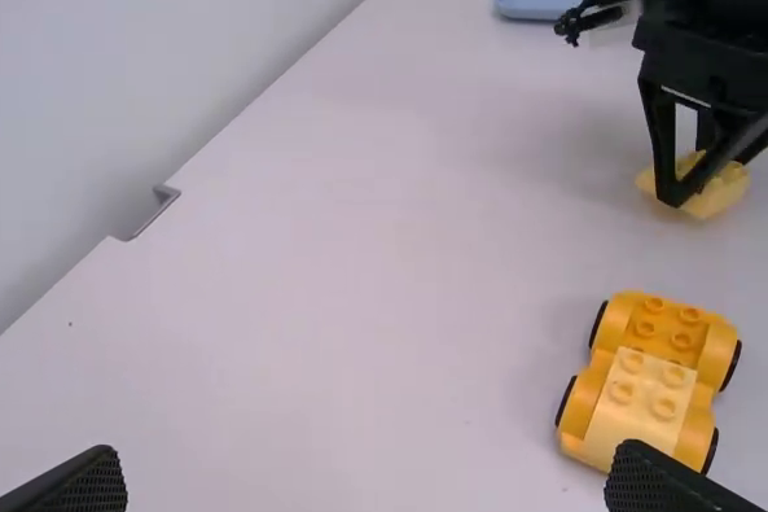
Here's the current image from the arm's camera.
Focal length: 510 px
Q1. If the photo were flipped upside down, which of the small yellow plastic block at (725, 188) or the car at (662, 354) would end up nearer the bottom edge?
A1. The small yellow plastic block

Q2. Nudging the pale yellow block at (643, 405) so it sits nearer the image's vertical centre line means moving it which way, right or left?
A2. Left

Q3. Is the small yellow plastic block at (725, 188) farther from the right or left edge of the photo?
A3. Left

